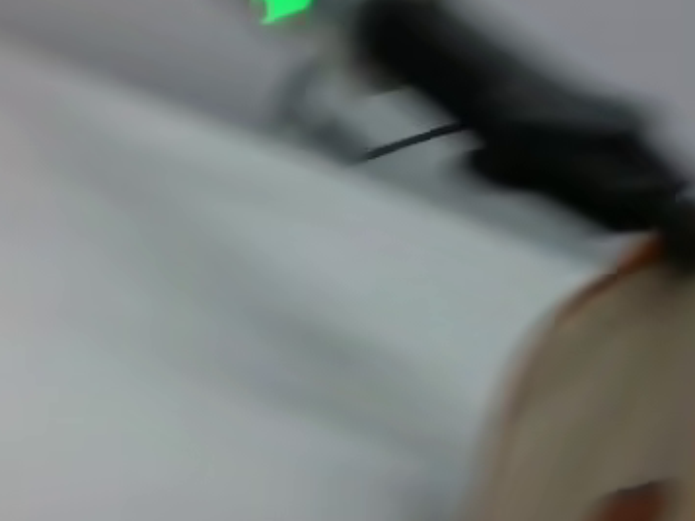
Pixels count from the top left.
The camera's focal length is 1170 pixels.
- How far is the surface at [407, 510] to the surface at [483, 263]?
a) 7.7 inches
b) 23.2 inches
c) 4.5 inches
d) 13.4 inches
- d
- Is the surface at [45, 401] nearer to the camera than the surface at [357, 154], or the other way round?
a) the surface at [357, 154]
b) the surface at [45, 401]
- b
- What distance is the surface at [380, 323] from the camera at?
a) 26.8 inches
b) 49.3 inches
- a
- camera to the surface at [407, 510] distance pls
a) 37.2 inches
b) 20.7 inches
c) 6.4 inches
d) 11.5 inches
- b
